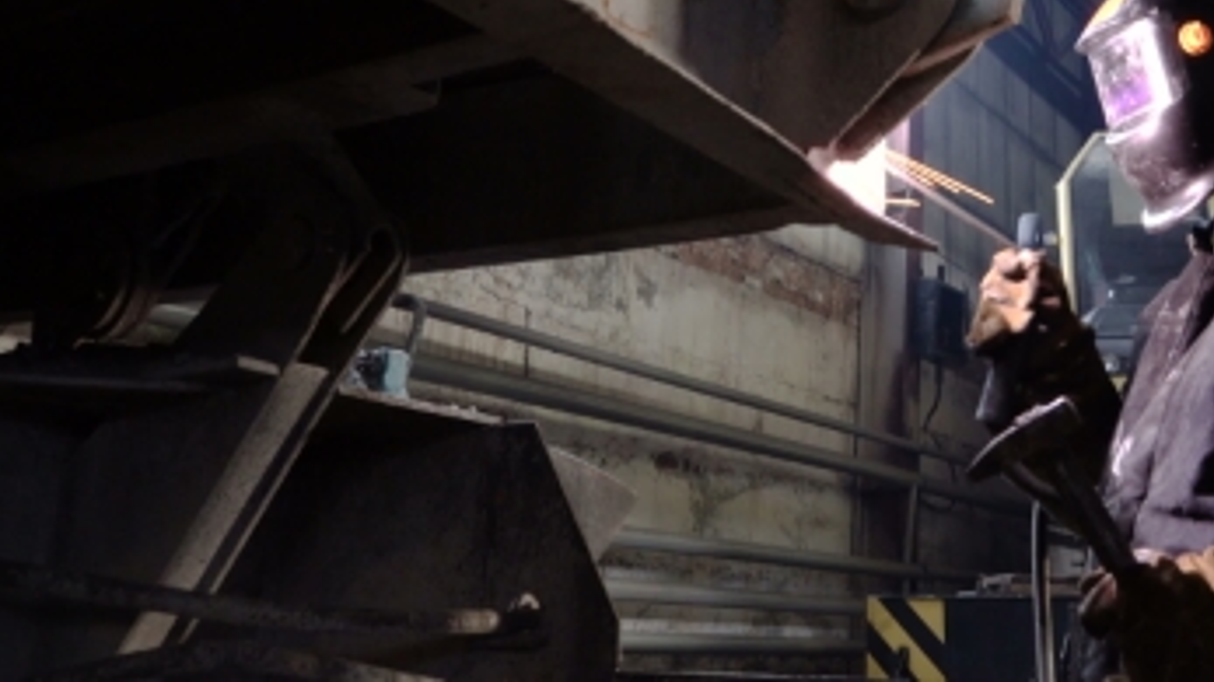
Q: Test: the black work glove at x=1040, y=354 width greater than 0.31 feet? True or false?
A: True
